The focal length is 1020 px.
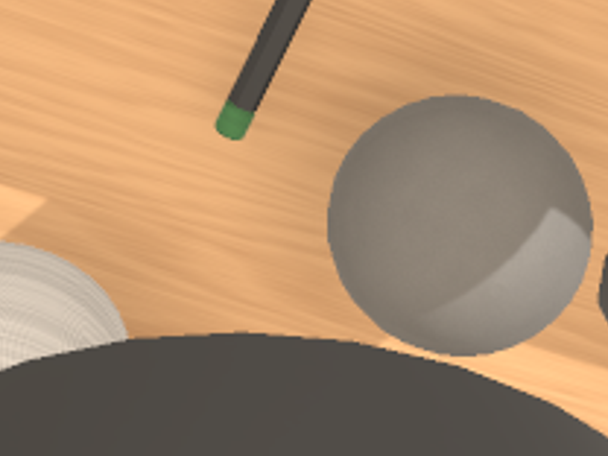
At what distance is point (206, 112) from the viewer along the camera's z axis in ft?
1.020

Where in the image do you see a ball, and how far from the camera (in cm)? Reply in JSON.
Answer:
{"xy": [460, 226], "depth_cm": 26.1}

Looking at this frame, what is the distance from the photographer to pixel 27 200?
0.316 metres

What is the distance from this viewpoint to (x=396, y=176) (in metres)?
0.269

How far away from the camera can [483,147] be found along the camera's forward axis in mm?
267

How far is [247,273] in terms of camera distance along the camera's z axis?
0.338m

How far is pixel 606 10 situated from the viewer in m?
0.313

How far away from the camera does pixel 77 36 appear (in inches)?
11.59
